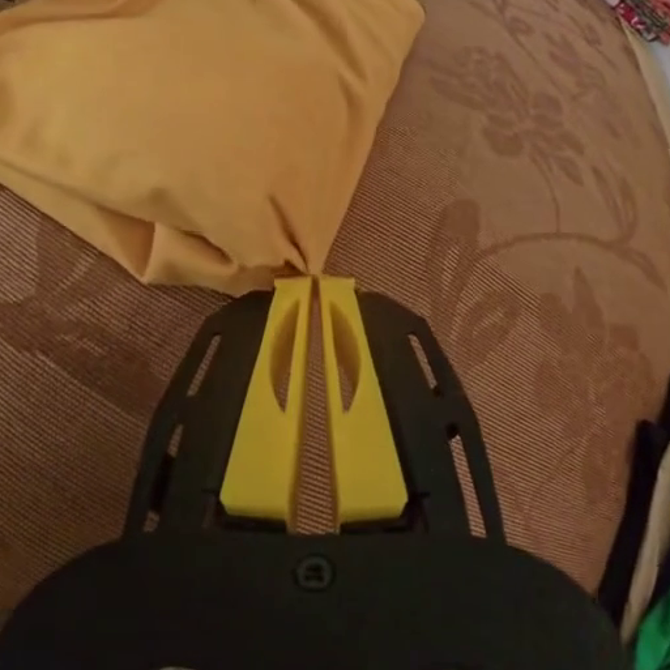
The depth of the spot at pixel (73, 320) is 176 millimeters.
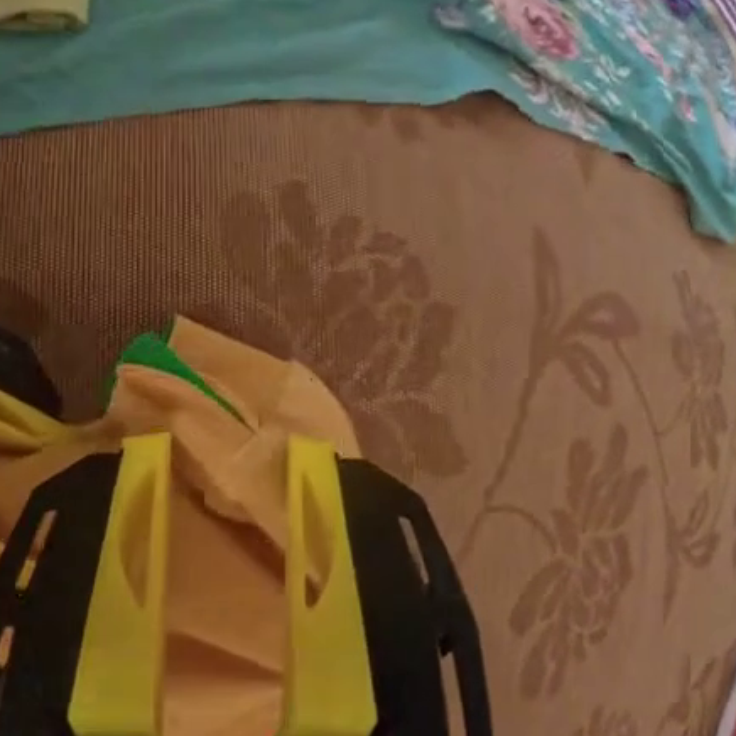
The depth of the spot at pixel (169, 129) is 252 millimeters.
